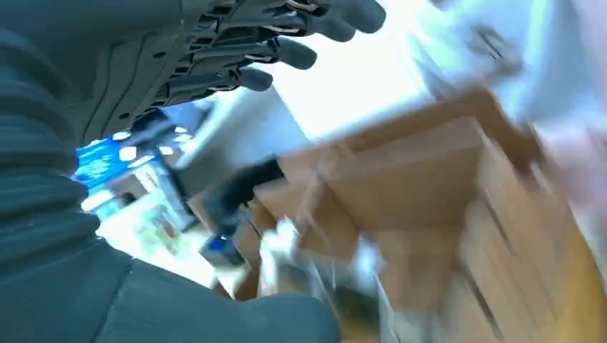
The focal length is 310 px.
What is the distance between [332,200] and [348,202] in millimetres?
11

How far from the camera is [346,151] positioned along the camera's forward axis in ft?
0.602

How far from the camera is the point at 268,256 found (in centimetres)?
21.4

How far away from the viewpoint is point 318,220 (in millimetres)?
172

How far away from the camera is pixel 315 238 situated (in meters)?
0.171

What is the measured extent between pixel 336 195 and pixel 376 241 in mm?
38

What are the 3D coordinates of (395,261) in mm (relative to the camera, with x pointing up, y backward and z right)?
(-45, -162, 44)

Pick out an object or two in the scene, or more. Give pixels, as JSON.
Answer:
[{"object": "box", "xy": [429, 179]}]

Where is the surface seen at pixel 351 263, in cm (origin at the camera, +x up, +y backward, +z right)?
(-5.1, -18.0, 2.3)

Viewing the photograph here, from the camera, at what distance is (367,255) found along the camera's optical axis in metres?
0.178

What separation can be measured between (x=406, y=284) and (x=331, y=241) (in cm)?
4.7

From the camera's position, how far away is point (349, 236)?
182 millimetres

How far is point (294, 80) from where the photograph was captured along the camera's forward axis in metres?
0.331

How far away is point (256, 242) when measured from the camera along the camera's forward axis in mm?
257
